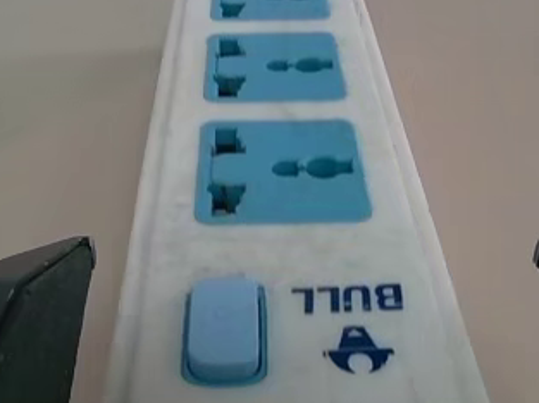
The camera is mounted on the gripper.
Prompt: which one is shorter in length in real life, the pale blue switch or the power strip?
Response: the pale blue switch

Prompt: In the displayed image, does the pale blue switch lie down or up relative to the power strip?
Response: up

